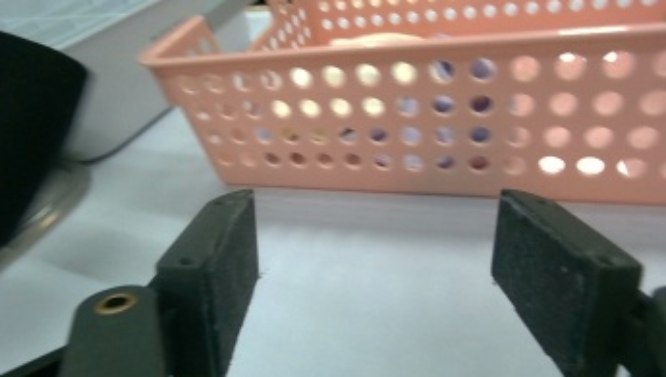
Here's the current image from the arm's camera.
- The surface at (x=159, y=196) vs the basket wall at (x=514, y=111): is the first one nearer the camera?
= Nope.
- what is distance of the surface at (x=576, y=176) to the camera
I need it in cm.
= 17.7
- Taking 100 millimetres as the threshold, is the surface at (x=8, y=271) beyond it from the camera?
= Yep.
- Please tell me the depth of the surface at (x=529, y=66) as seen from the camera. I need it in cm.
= 15.2
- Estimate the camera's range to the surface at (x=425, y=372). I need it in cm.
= 14.4
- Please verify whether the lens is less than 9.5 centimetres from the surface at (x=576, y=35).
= Nope.
